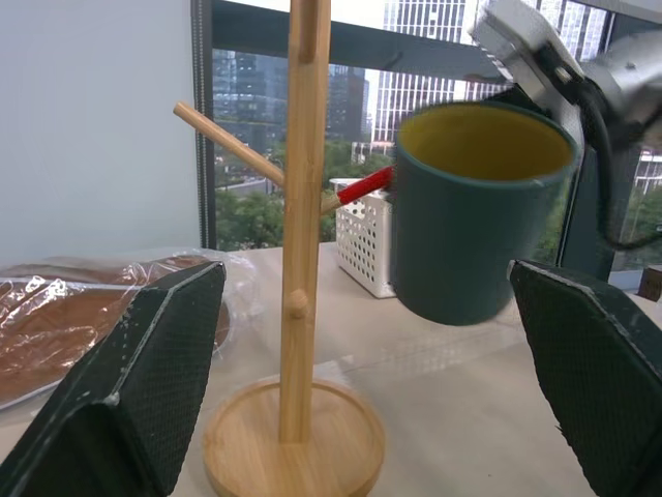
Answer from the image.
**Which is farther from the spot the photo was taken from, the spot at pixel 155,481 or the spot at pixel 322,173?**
Looks like the spot at pixel 322,173.

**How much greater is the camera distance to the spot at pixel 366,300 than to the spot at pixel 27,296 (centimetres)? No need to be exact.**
by 25 centimetres

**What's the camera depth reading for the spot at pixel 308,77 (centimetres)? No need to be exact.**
21 centimetres from the camera.

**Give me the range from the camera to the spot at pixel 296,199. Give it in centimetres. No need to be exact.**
I'd say 23 centimetres.

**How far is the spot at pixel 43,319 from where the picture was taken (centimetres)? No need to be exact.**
It's roughly 29 centimetres from the lens.

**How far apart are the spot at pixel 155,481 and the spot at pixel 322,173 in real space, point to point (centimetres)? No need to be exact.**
I get 18 centimetres.

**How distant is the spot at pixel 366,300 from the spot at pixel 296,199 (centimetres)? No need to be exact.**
Around 33 centimetres, point to point.

